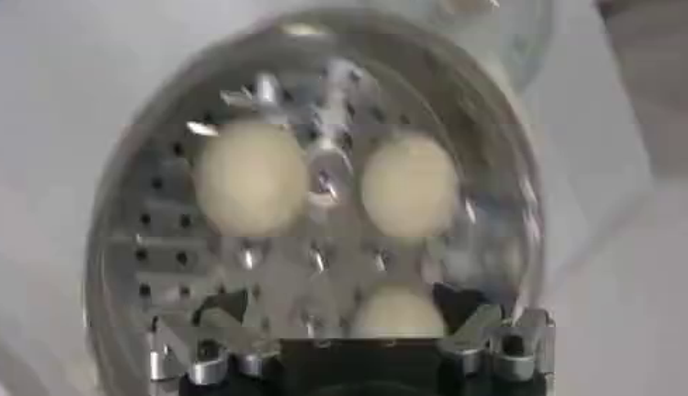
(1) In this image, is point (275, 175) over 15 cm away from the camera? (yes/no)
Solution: yes
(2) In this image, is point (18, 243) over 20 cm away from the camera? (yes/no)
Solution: yes
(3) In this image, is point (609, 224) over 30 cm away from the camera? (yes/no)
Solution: yes
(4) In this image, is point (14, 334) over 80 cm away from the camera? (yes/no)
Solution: no
